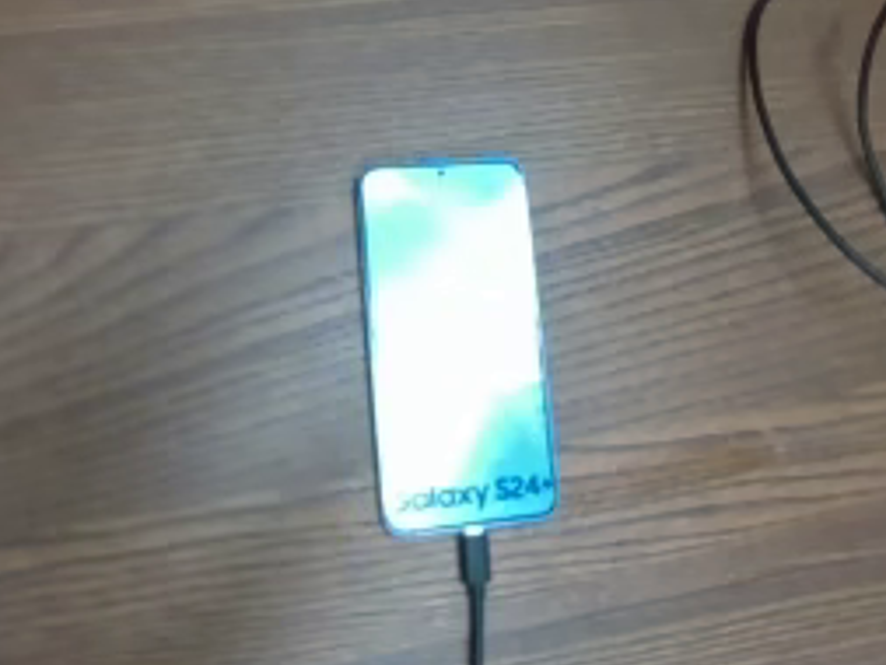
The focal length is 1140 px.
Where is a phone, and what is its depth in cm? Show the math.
Pixel: (446, 229)
Edge pixels: (436, 164), (472, 526)
Size in pixels = sqrt((472 - 436)^2 + (526 - 164)^2) = 364 px
Real size: about 15.7 cm
Distance = focal length * real size / size in pixels = 1140 * 15.7 / 364 = 49.2 cm
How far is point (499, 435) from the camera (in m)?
0.490
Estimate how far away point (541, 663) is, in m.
0.479
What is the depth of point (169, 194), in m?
0.492
